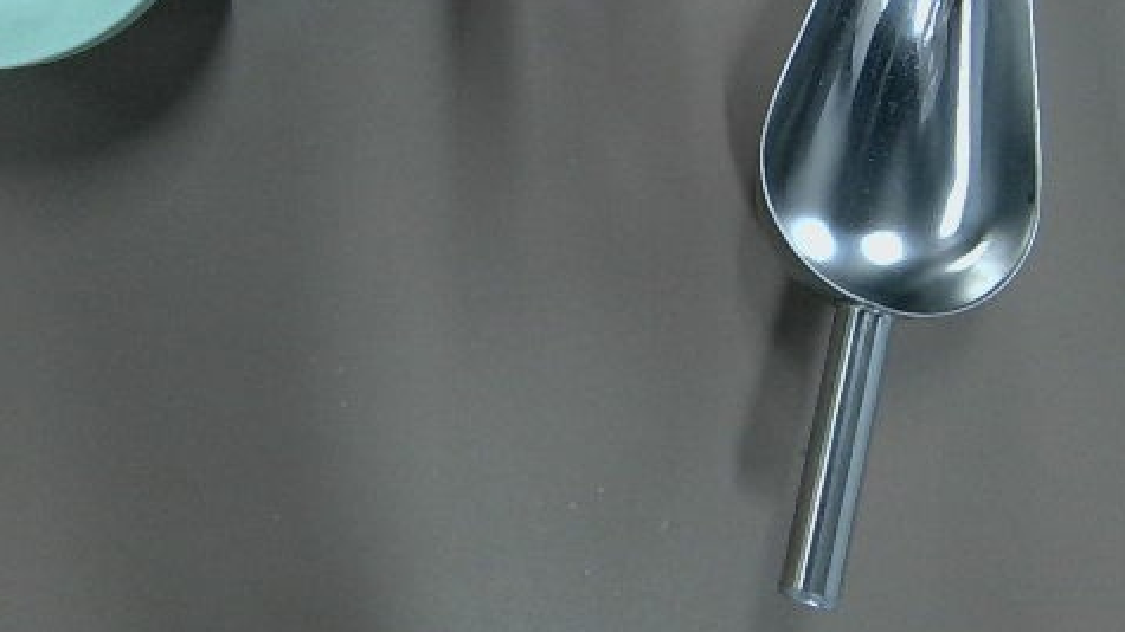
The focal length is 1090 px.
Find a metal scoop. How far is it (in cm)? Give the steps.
Location: (903, 183)
Opposite edges: (796, 263), (1021, 263)
Apparent span = 1021 - 796 = 225 px
Physical span ~ 7.3 cm
Distance from the camera = focal length * physical span / apparent span = 1090 * 7.3 / 225 = 35.4 cm
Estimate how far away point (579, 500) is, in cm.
38.5
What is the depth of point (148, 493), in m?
0.374
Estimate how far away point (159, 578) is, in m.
0.372
